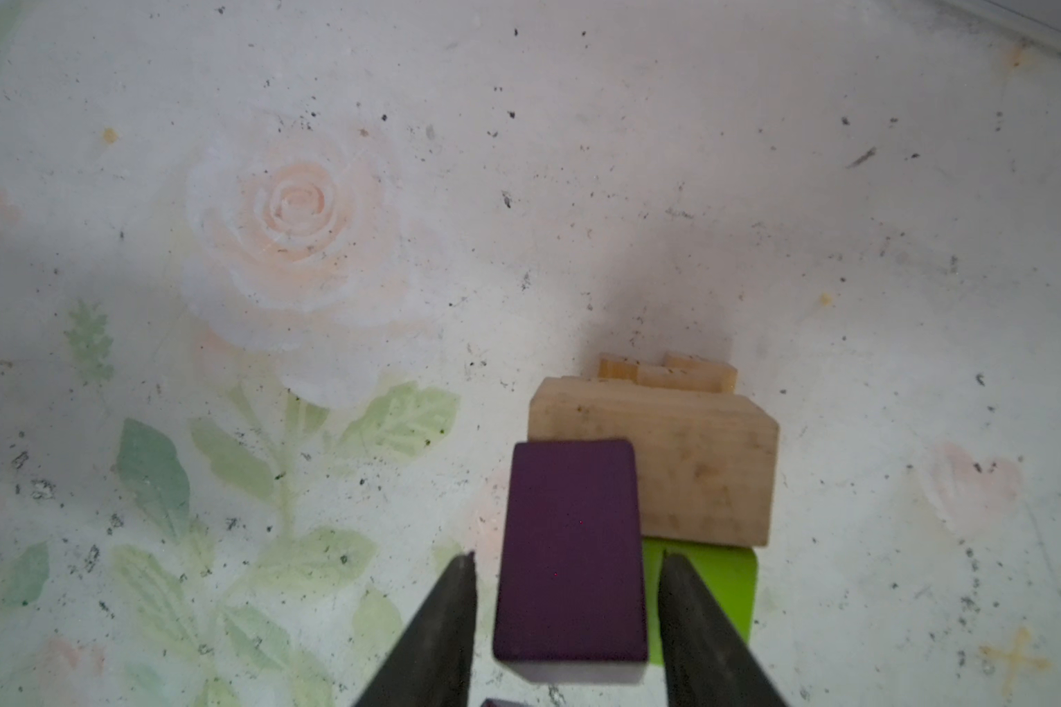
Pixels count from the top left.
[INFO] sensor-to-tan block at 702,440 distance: 11 cm.
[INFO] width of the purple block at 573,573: 3 cm.
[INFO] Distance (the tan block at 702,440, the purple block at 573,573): 4 cm.
